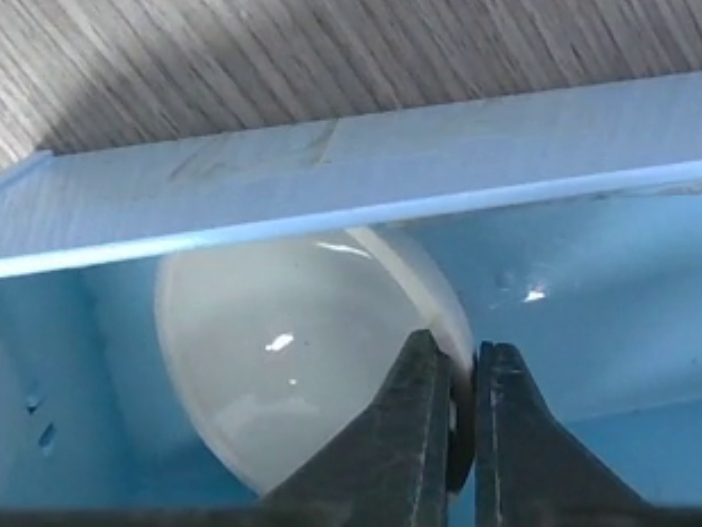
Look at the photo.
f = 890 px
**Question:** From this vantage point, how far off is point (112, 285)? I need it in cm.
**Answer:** 17.4 cm

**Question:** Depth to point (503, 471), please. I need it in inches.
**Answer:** 3.4 in

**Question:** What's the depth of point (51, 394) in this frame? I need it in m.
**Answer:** 0.154 m

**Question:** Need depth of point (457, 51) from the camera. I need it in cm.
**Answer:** 16.0 cm

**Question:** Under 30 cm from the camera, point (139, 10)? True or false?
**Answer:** True

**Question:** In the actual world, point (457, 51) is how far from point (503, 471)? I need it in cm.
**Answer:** 9.5 cm

